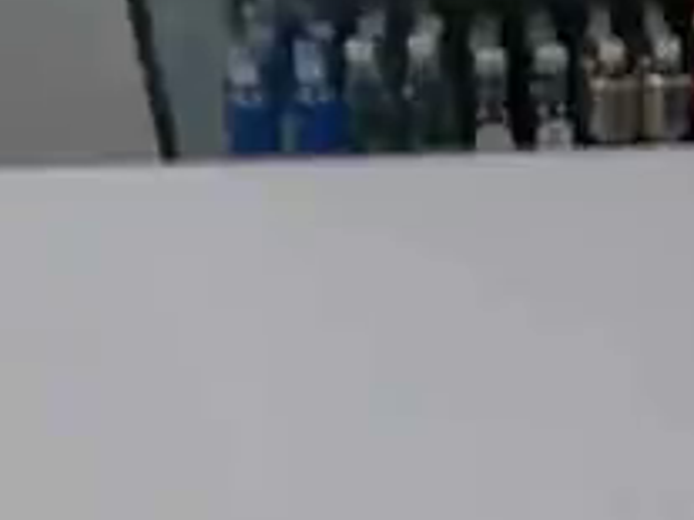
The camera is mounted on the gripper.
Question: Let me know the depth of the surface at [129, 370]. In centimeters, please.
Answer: 44.8 cm.

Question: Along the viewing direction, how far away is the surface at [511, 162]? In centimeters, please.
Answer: 56.8 cm.

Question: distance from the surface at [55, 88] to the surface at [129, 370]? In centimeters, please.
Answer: 169.0 cm.

